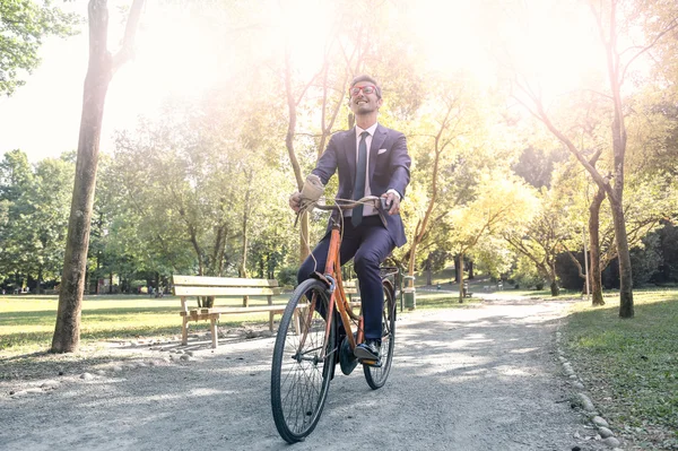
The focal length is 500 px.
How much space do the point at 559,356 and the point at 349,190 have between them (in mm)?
3929

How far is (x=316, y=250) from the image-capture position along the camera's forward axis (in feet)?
12.2

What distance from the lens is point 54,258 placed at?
174 ft

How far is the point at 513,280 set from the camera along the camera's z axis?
51.3m

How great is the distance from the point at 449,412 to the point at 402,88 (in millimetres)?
12674

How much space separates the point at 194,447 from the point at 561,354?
5039mm

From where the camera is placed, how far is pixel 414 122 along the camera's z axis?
62.3 feet

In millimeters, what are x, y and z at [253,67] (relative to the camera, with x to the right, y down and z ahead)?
(-2284, -4236, 13469)

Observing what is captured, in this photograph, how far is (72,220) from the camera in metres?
7.42

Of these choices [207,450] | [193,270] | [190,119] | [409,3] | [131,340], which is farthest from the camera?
[193,270]

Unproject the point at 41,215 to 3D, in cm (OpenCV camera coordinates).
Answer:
(-3163, -108, 5344)

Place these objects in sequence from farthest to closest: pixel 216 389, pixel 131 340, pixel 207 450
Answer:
pixel 131 340, pixel 216 389, pixel 207 450

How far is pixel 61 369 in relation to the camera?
5.92 m

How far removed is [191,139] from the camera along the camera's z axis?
837 inches

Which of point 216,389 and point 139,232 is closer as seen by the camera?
point 216,389

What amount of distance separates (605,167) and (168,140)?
16994mm

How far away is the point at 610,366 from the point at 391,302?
2.67m

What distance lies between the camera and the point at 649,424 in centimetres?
336

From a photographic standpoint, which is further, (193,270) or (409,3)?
(193,270)

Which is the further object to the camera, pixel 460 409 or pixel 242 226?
pixel 242 226

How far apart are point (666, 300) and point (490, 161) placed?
10620 millimetres

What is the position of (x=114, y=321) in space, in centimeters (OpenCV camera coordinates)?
(-659, 282, 1477)

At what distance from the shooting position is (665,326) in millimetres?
9500
